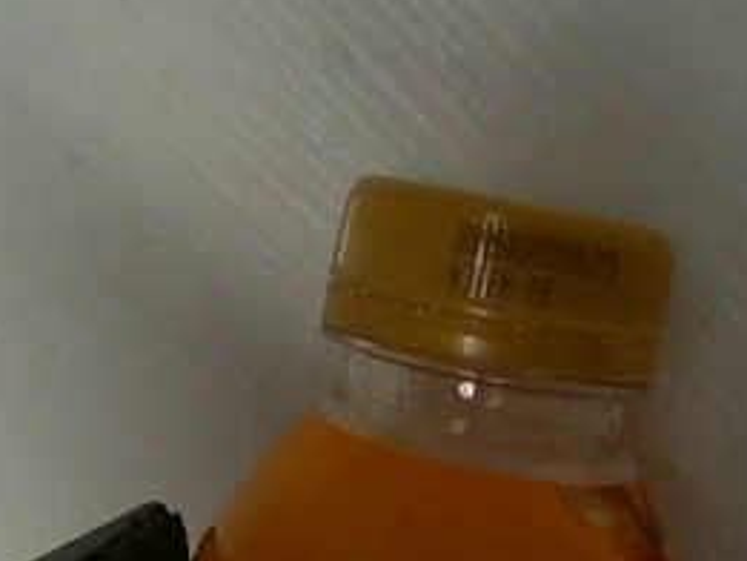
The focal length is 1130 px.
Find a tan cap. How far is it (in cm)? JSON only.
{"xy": [499, 287], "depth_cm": 11.5}
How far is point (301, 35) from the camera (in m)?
0.147
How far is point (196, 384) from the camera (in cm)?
17.0
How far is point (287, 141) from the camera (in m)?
0.153
